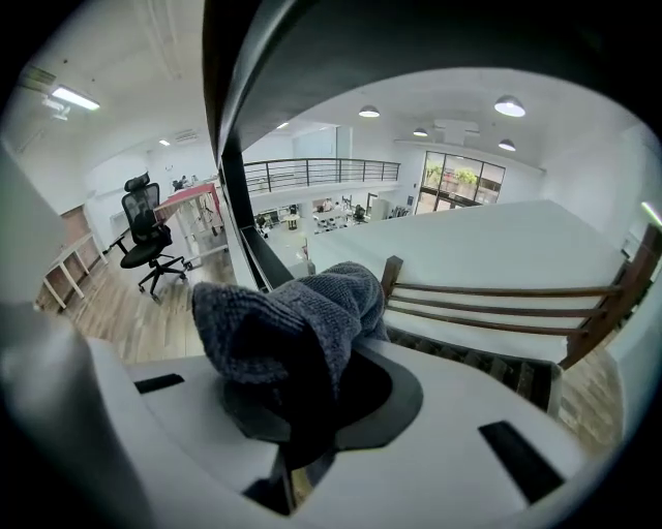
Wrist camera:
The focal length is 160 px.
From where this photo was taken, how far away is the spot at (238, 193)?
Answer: 0.29 metres
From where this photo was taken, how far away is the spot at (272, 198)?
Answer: 4.18 metres
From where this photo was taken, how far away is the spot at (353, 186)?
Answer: 5.62 metres
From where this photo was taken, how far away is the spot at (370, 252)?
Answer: 2.16 metres
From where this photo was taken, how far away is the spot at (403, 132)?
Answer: 5.33 metres
